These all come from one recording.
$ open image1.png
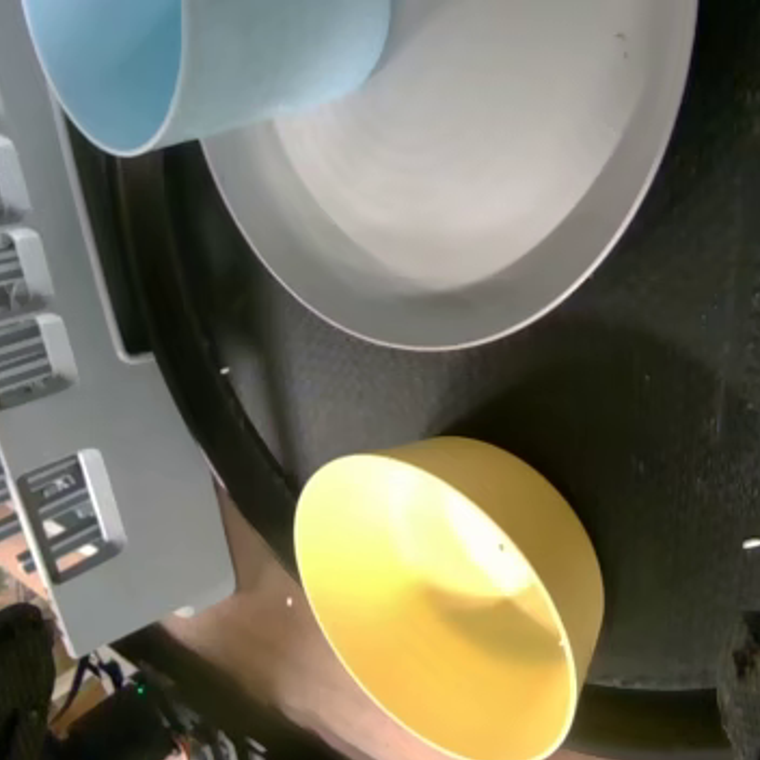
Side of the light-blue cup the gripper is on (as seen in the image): right
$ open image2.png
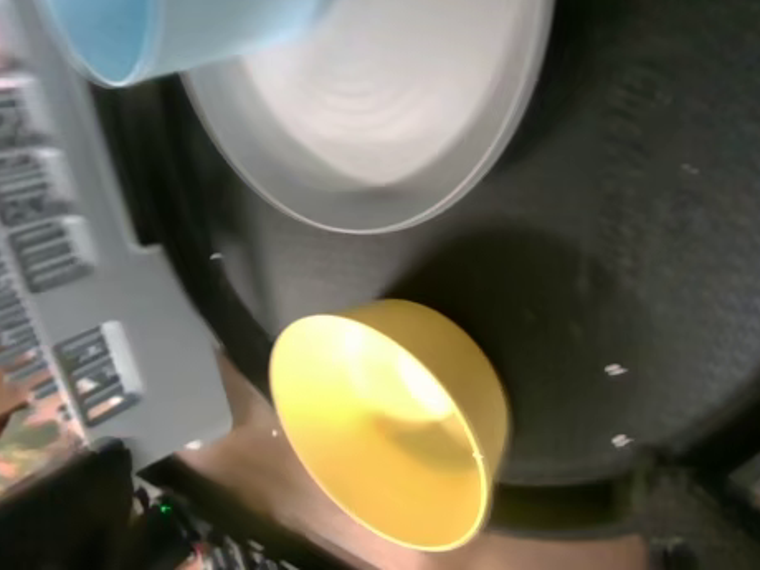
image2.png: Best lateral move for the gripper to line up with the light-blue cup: left.
